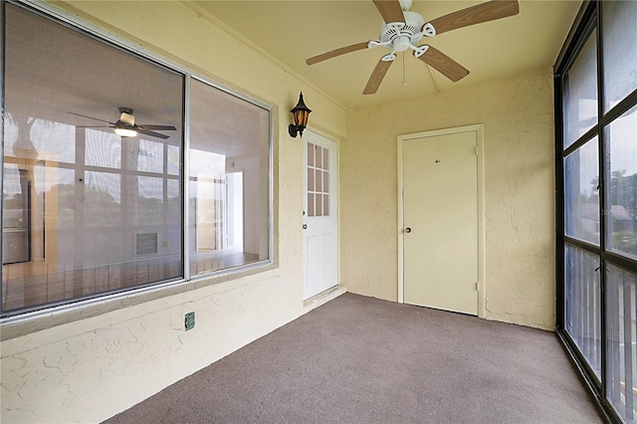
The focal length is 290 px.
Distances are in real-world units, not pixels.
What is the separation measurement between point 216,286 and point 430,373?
173 centimetres

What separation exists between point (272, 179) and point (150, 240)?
1.28 m

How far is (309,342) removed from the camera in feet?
8.46

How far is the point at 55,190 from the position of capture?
151 cm

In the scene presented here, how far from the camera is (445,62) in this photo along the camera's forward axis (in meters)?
2.10

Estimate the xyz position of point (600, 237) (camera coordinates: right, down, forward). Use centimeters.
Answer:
(173, 16, 178)

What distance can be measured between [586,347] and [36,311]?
3.50 meters

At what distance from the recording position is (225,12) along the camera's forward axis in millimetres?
2150

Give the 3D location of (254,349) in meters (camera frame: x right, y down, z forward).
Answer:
(-0.54, 1.17, 2.45)

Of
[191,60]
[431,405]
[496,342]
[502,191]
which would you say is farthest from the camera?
[502,191]

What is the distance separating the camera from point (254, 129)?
2822mm

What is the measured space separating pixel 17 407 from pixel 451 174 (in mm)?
3826

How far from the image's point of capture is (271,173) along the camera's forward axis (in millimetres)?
2898

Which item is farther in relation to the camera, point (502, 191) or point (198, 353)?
point (502, 191)

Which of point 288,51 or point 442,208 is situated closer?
point 288,51

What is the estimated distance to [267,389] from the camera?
6.29 ft

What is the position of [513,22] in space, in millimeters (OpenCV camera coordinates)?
(1485, -1447, 2209)

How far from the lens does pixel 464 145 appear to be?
10.9 feet

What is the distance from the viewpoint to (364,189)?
3.99m

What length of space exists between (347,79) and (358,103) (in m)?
0.71

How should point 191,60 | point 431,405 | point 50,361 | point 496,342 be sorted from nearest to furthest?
point 50,361 < point 431,405 < point 191,60 < point 496,342

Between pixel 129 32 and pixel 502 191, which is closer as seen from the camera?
pixel 129 32

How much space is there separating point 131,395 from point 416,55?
2.86 metres
